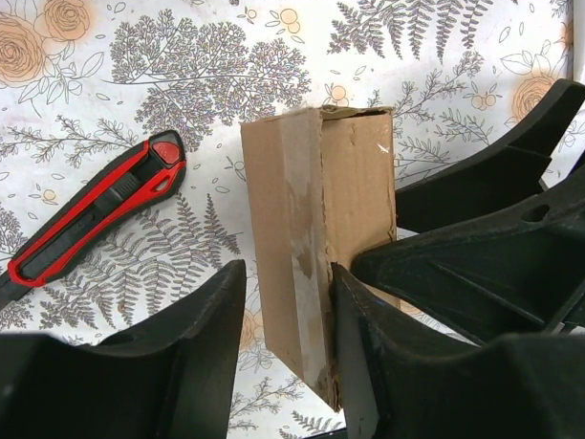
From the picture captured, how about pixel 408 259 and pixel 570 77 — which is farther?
pixel 570 77

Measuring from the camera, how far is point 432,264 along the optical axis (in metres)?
0.163

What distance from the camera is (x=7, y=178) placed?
24.9 centimetres

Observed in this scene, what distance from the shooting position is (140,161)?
0.242m

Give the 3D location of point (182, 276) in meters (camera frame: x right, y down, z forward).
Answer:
(-0.081, 0.042, 0.275)

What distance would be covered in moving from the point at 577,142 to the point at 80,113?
36.7cm

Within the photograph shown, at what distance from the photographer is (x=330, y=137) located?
164 millimetres

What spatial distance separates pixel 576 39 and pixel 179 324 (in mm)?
333

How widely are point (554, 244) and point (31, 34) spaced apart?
30.8cm

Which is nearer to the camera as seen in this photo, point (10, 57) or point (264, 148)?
point (264, 148)

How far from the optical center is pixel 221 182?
266 mm

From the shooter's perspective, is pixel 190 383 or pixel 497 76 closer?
pixel 190 383

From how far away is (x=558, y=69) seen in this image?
0.280m

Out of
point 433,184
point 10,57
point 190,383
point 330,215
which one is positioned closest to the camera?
point 190,383

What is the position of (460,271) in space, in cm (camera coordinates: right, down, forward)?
(7.2, 2.2, 16.0)

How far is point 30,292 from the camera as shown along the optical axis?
264 millimetres

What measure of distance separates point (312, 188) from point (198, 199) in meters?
0.145

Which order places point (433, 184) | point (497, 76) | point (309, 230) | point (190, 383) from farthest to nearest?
point (497, 76) > point (433, 184) > point (309, 230) > point (190, 383)

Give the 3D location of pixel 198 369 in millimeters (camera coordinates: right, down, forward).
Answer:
(-19, 30, 74)

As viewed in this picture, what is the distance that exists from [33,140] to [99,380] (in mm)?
263

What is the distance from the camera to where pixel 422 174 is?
0.927 feet

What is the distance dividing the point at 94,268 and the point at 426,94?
0.888ft

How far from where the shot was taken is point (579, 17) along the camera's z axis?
266 millimetres
